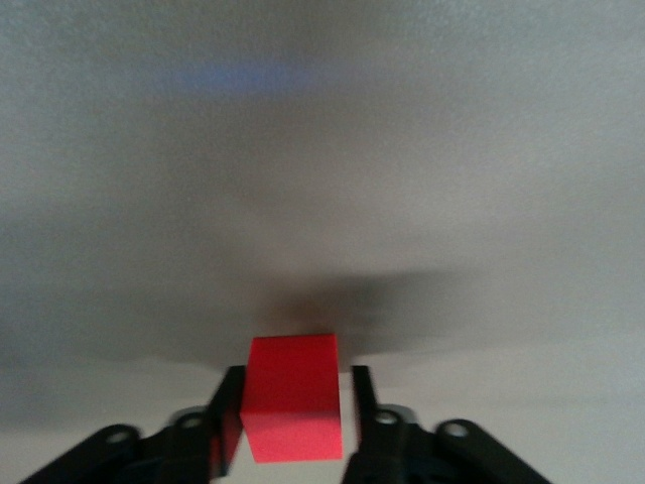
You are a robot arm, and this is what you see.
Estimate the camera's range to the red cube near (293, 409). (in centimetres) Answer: 13.5 cm
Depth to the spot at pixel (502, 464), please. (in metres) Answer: 0.093 m
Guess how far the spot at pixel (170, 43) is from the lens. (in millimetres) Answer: 97 mm
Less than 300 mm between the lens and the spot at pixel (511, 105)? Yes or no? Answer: yes
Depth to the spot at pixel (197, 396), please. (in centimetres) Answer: 18.1 cm
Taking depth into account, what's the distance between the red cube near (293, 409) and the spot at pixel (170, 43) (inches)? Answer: 4.6 in
